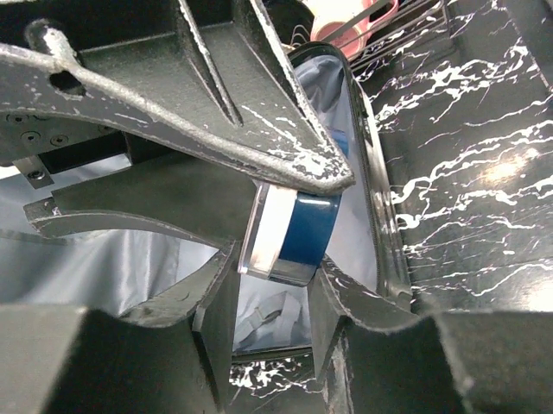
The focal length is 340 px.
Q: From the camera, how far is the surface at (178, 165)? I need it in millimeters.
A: Close to 169 millimeters.
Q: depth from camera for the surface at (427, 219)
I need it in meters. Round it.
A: Maybe 0.41 meters.
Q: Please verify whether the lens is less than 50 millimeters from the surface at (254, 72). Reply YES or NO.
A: NO
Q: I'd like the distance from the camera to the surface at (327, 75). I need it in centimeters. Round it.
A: Looks like 49 centimeters.
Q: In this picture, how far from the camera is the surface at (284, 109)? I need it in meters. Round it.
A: The camera is 0.11 meters from the surface at (284, 109).
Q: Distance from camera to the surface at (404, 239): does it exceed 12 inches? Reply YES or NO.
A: YES
